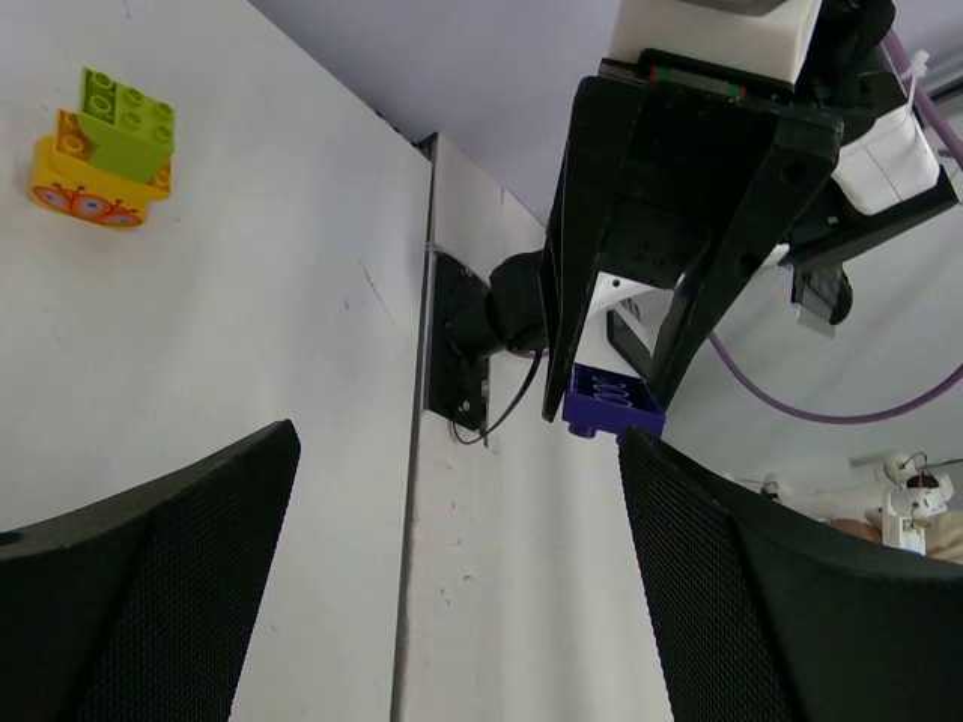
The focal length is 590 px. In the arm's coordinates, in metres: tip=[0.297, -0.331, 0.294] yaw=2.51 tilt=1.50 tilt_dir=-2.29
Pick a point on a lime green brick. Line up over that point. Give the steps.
Lime green brick: pixel (128, 127)
Going straight down, the gripper lands at: (72, 585)
Gap right in the image ≈ -0.080 m (measured in the arm's xy plane; from this camera angle, the point appears right of the landing spot)
Gap up in the image ≈ 0.209 m
Image right, in the arm's axes = (cos(yaw), sin(yaw)) = (cos(2.51), sin(2.51)) = (-0.807, 0.590)
Image up, in the arm's axes = (-sin(yaw), cos(yaw)) = (-0.590, -0.807)
Move = gap right × image right + gap up × image up = -0.080 × (-0.807, 0.590) + 0.209 × (-0.590, -0.807) = (-0.059, -0.216) m
New position = tip + move = (0.297, -0.331) + (-0.059, -0.216) = (0.238, -0.547) m
Length of the move = √((-0.059)² + (-0.216)²) = 0.224 m
Lined up to begin with (within 0.02 m)? 0.224 ≥ 0.02, so no
